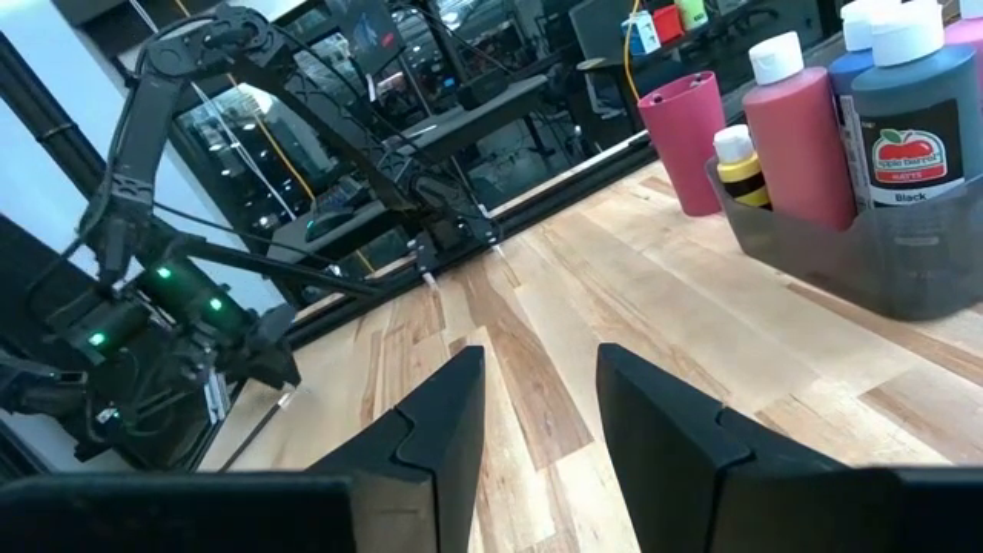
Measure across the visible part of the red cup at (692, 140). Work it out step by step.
Real size ≈ 14.4 cm
Opposite edges: (673, 82), (716, 212)
Size in pixels = sqrt((716 - 673)^2 + (212 - 82)^2) = 137 px
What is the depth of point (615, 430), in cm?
9.3
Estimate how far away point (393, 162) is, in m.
0.679
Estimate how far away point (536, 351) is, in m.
0.452
